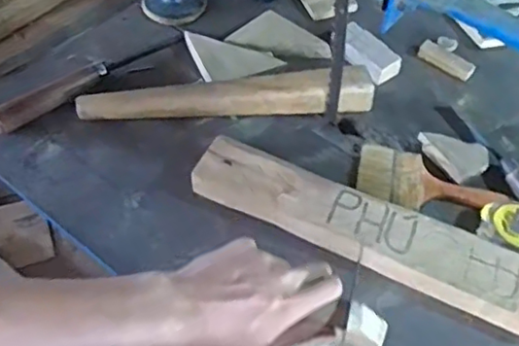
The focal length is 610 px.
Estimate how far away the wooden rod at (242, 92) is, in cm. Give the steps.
Endpoints: (76, 101), (374, 88)
Actual size ≈ 37.2 cm
Size in the image = √((374 - 76)² + (101 - 88)²) = 298 px
Distance = focal length · actual size / size in the image = 610 · 37.2 / 298 = 76.1 cm
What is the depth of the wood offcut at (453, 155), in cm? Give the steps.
Endpoints: (417, 139), (489, 158)
Actual size ≈ 9.1 cm
Size in the image = √((489 - 417)² + (158 - 139)²) = 74 px
Distance = focal length · actual size / size in the image = 610 · 9.1 / 74 = 75.0 cm
